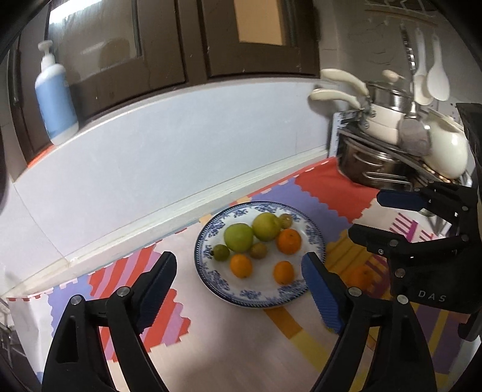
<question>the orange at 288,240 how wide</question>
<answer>Around 4.0cm across.</answer>
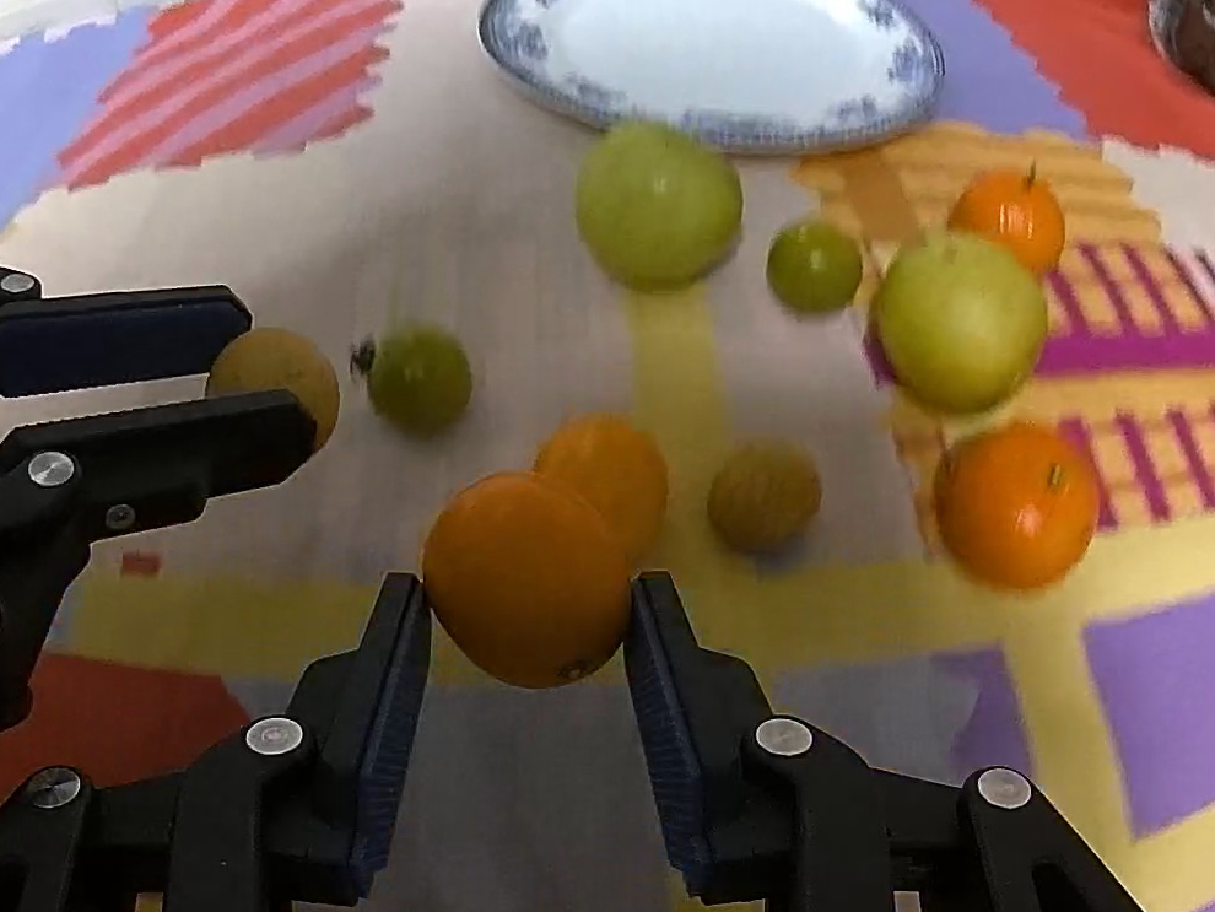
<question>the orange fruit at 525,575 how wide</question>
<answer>Around 2.9cm across.</answer>
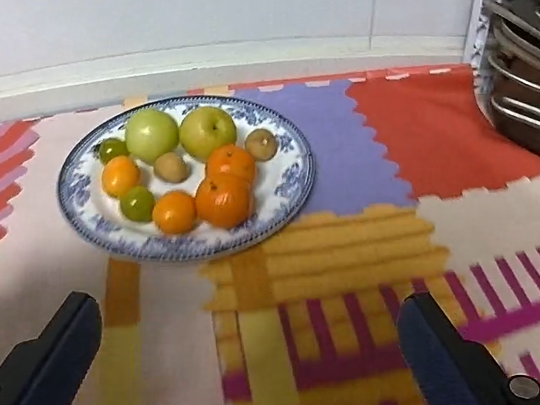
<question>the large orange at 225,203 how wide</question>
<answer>Around 4.1cm across.</answer>
